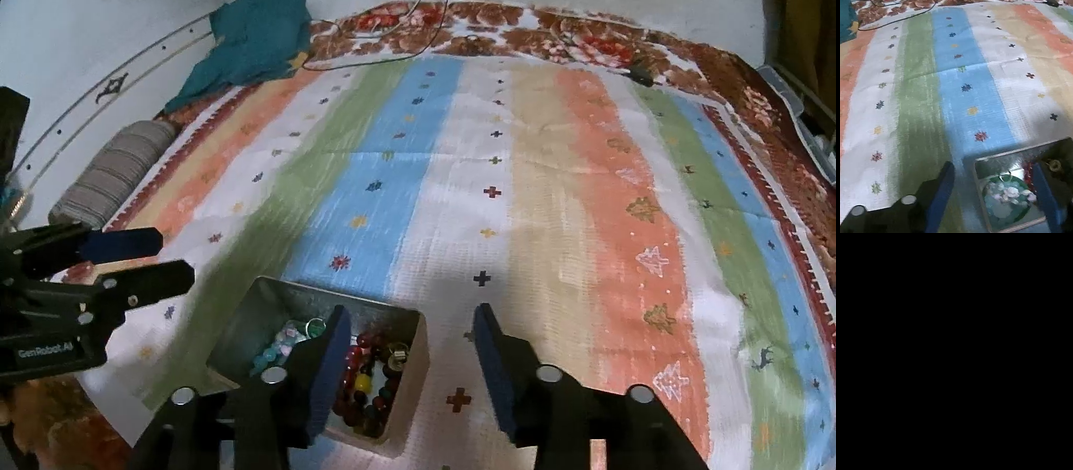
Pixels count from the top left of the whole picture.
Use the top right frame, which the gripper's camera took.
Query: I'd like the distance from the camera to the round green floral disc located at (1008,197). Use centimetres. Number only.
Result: 23.0
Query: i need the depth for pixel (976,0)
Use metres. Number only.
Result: 0.674
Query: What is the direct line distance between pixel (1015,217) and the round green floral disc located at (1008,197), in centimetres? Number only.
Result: 3.1
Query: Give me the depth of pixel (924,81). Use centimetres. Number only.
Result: 39.6
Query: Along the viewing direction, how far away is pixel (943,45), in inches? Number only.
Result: 18.6
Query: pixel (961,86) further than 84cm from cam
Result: No.
